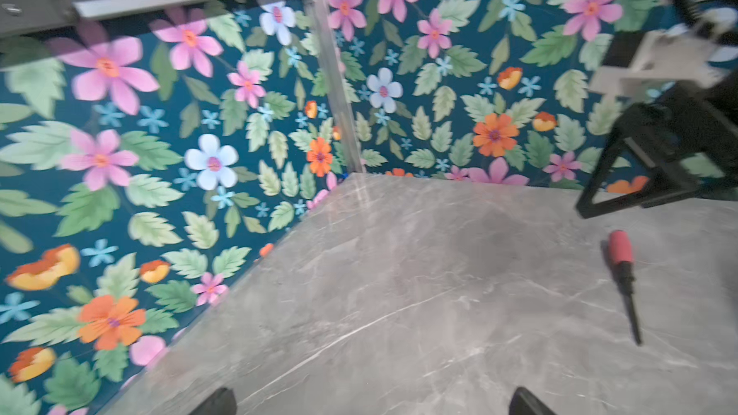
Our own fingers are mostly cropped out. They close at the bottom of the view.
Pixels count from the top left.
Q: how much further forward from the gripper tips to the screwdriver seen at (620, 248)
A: about 27.4 centimeters
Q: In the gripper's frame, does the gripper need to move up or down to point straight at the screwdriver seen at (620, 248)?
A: down
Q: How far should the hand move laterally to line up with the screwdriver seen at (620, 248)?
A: right by 33.3 centimeters
